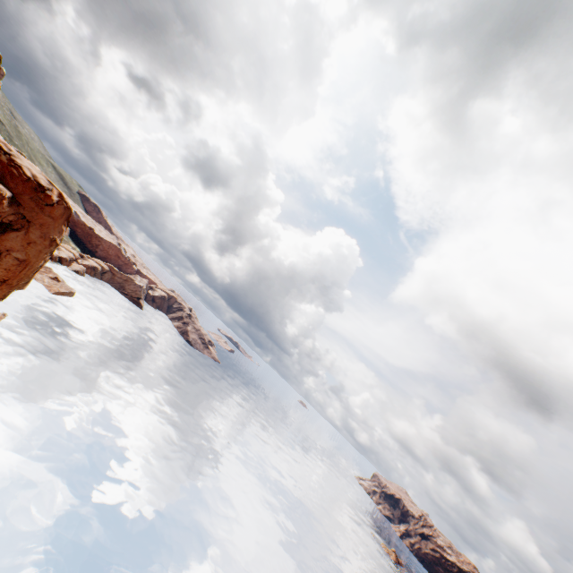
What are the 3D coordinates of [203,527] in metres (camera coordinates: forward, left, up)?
(39.41, 11.39, -33.19)

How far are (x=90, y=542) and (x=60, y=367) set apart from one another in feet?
89.6

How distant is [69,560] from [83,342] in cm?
4169

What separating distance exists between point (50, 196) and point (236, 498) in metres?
61.1

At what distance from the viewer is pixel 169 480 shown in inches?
1665

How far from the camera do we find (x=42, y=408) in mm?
35125

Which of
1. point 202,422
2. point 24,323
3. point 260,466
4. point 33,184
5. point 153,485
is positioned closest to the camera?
point 153,485

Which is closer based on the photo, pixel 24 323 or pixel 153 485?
pixel 153 485

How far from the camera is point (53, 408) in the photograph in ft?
120

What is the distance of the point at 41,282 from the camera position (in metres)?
64.9

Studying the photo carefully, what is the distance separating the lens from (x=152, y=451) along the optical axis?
147ft

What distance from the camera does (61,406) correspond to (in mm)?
37938

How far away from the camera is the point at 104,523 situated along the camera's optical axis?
29.0 meters

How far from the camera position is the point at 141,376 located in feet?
212

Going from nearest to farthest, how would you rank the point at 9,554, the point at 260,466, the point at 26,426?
the point at 9,554 < the point at 26,426 < the point at 260,466

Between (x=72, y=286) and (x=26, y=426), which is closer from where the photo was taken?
(x=26, y=426)

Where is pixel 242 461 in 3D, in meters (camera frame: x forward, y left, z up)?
(68.19, 10.55, -41.66)

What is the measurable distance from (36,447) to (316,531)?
64578 millimetres

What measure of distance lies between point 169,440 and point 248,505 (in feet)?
63.6

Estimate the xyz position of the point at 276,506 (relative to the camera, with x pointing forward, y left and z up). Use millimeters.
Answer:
(62250, 2237, -47757)

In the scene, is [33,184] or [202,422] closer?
[33,184]

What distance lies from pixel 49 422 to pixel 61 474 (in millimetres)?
7512

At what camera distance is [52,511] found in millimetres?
26094
